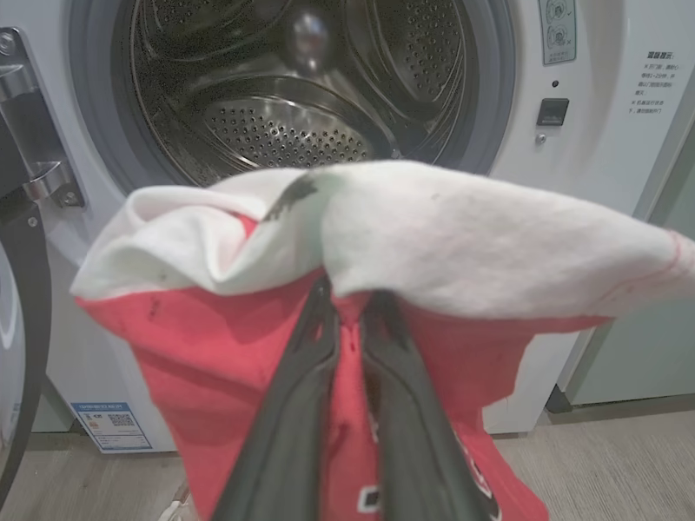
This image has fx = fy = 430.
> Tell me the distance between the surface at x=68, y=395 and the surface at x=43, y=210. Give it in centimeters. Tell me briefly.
The estimated distance from the surface at x=43, y=210 to the surface at x=68, y=395 is 26.8 cm.
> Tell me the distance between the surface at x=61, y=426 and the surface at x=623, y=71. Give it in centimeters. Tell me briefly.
The estimated distance from the surface at x=623, y=71 to the surface at x=61, y=426 is 72.3 cm.
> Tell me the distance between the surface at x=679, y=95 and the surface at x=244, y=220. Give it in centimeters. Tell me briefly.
The estimated distance from the surface at x=244, y=220 to the surface at x=679, y=95 is 36.9 cm.
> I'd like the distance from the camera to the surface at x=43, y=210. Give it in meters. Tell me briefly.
From the viewpoint of this photo, the surface at x=43, y=210 is 0.359 m away.
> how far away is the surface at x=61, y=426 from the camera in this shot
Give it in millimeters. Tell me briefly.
The surface at x=61, y=426 appears at a camera distance of 566 mm.
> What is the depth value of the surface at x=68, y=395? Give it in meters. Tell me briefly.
In camera coordinates, the surface at x=68, y=395 has a depth of 0.519 m.
